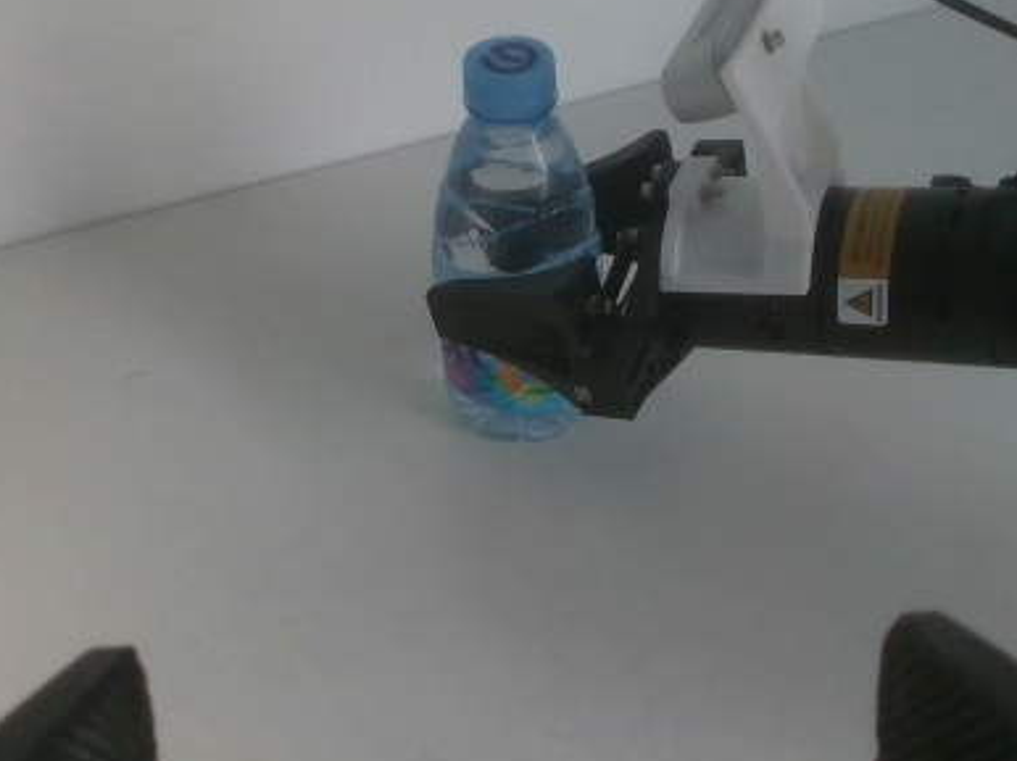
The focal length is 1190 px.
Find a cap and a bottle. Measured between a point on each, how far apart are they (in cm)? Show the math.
Cap: pixel (509, 59), depth: about 39.8 cm
Bottle: pixel (517, 201), depth: about 41.7 cm
Difference across the image: about 4.4 cm
Depth difference = 41.7 - 39.8 = 1.9 cm
Distance = sqrt(difference across the image^2 + depth difference^2) = sqrt(4.4^2 + 1.9^2) = 4.8 cm
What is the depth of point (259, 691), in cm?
41.8
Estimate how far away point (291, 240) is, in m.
0.598
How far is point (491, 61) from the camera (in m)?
0.398
